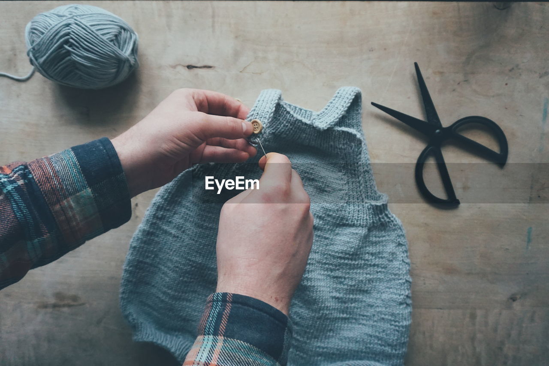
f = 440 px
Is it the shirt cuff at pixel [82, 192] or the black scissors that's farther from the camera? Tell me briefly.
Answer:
The black scissors is further away.
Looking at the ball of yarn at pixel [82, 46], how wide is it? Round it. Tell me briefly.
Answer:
Something like 0.11 m.
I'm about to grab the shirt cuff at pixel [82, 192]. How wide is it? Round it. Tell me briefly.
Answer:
Somewhere near 0.09 m.
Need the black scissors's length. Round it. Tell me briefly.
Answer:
0.16 m end to end.
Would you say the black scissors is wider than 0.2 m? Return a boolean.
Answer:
false
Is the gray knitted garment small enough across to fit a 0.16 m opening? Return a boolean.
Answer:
false
